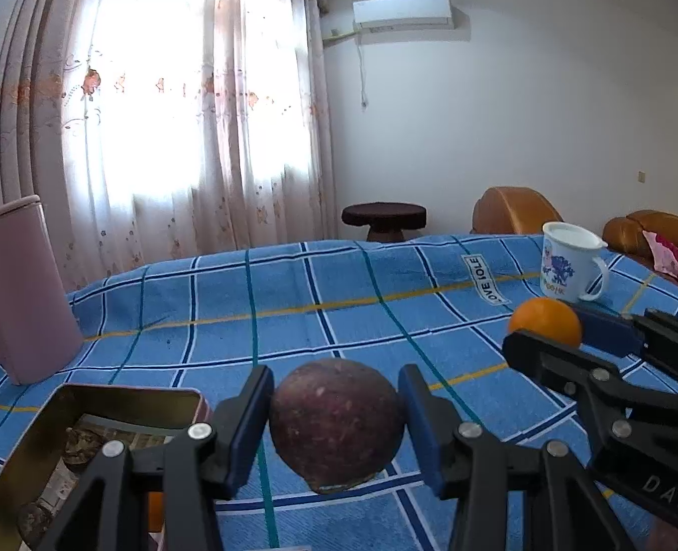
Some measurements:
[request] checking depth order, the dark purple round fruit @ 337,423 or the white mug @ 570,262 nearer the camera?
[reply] The dark purple round fruit.
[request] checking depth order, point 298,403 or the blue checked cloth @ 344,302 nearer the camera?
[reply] Point 298,403.
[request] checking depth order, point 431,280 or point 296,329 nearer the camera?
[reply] Point 296,329.
